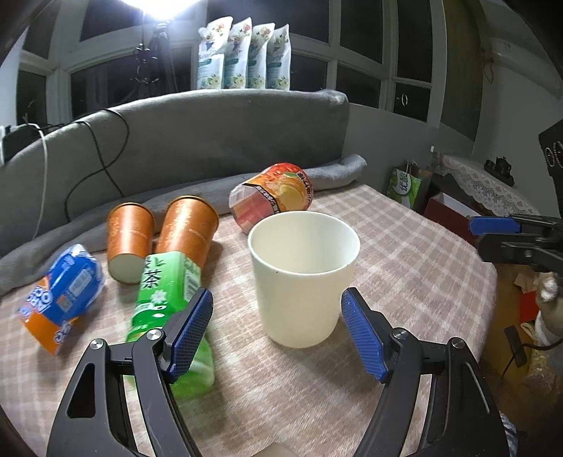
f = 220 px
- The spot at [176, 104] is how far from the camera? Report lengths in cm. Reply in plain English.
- It's 26.0 centimeters away.
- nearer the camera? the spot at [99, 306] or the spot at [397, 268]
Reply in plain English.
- The spot at [99, 306] sits closer.
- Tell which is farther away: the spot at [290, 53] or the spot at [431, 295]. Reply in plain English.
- The spot at [290, 53], it's more distant.
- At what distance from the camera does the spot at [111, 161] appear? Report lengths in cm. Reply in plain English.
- The spot at [111, 161] sits about 24.2 centimeters away.
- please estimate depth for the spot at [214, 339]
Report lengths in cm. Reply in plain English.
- 17.4 centimeters.
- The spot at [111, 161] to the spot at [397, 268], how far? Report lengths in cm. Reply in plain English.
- Approximately 43.5 centimeters.
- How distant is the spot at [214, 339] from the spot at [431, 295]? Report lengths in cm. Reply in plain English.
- About 24.9 centimeters apart.
